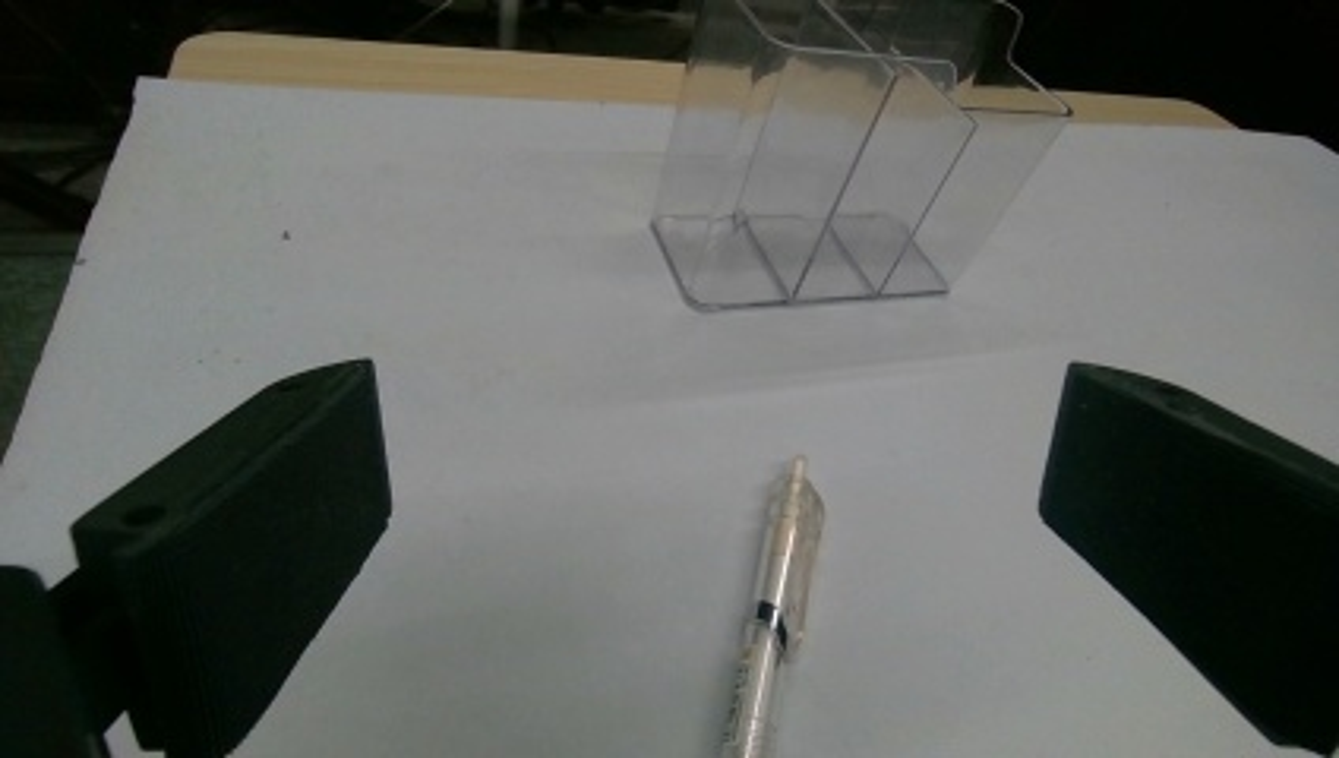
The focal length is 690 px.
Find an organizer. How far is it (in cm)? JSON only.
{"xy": [866, 127], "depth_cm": 21.7}
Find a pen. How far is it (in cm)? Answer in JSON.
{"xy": [775, 630], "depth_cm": 18.0}
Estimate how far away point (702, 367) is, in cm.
24.4
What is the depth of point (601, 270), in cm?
26.9
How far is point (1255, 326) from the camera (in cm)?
34.1
